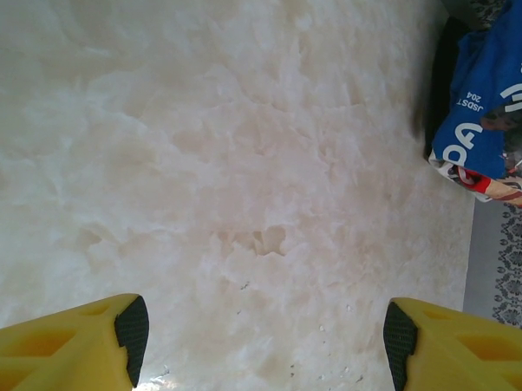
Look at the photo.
Question: Estimate how much forward motion is left before the fingertips come level with the blue t-shirt at pixel (499, 81). [cm] A rough figure will do. Write numbers in words.
Answer: Thirty-five centimetres

Question: What left/right and up/down correction puts the blue t-shirt at pixel (499, 81) dead ahead of the jaws (cm)? A rough figure will do. Write numbers in words.
Answer: Twenty-eight centimetres to the right; one centimetre up

